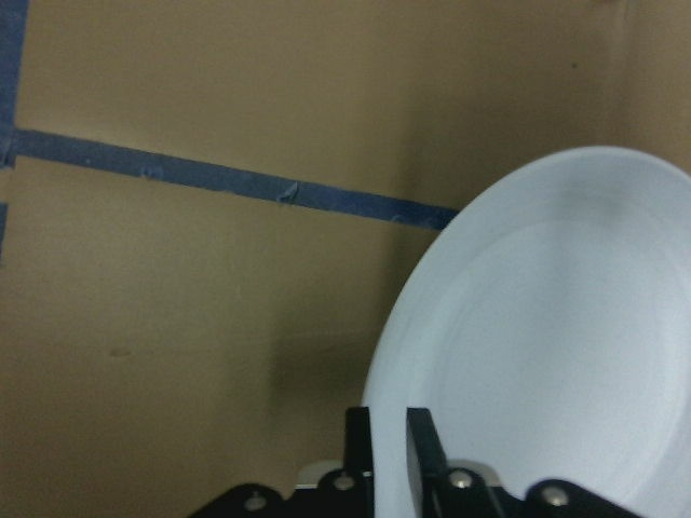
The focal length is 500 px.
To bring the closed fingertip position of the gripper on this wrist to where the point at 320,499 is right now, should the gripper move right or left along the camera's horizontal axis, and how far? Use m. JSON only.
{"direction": "left", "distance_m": 0.019}

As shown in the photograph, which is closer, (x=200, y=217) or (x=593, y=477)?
(x=200, y=217)

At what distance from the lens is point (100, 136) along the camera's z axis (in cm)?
18.5

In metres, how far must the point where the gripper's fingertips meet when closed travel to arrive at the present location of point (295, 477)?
0.068

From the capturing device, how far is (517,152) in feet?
0.710

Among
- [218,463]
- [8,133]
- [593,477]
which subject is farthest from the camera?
[593,477]

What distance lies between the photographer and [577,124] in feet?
0.723

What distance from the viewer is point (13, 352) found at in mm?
185

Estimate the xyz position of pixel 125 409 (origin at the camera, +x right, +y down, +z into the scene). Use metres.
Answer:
(-0.086, 0.058, 0.194)

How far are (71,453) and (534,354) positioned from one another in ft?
0.628

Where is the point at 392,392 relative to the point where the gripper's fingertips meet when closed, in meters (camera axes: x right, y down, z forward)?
(0.005, -0.005, 0.038)

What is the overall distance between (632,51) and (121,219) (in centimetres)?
22.9

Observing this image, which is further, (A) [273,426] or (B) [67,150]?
(A) [273,426]

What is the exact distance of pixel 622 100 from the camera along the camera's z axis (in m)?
0.224

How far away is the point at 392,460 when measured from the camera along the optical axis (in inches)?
7.85

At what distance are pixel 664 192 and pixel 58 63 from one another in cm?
23.8

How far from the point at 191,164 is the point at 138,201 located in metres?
0.024

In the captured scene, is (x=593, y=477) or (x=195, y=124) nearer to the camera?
(x=195, y=124)

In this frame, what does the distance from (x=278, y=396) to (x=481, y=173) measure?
0.415 ft

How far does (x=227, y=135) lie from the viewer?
193 mm

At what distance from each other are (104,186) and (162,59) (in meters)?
0.052

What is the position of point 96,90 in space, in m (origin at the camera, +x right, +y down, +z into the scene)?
(-0.092, -0.063, 0.184)

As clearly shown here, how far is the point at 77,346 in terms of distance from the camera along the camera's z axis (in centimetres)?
18.9

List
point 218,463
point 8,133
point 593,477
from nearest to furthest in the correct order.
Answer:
1. point 8,133
2. point 218,463
3. point 593,477

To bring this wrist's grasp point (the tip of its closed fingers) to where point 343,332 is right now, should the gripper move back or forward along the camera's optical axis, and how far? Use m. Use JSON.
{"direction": "forward", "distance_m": 0.047}

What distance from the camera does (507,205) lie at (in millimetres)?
195

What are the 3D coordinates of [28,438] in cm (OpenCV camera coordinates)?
(-12.1, 6.7, 18.8)
